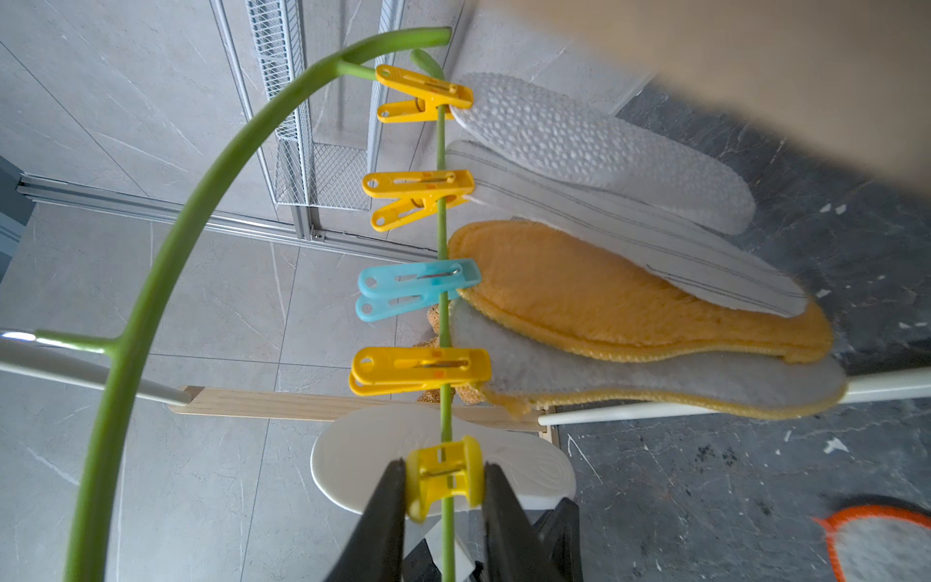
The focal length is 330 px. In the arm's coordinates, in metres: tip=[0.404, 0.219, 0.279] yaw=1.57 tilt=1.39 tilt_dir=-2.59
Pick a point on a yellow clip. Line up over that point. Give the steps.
Yellow clip: at (442, 476)
Going straight down, the gripper lands at: (450, 477)
Error right in the image ≈ -0.003 m
Error up in the image ≈ 0.001 m
Image right, in the arm's axes = (cos(yaw), sin(yaw)) = (cos(1.57), sin(1.57)) = (0.001, 1.000)
Image up, in the arm's axes = (-sin(yaw), cos(yaw)) = (-1.000, 0.001)
Move = error right × image right + error up × image up = -0.003 × (0.001, 1.000) + 0.001 × (-1.000, 0.001) = (-0.001, -0.003) m
Target = tip + move = (0.404, 0.219) + (-0.001, -0.003) = (0.403, 0.216) m
Length of the move = √((-0.001)² + (-0.003)²) = 0.003 m
Already lined up (within 0.02 m)? 0.003 < 0.02, so yes
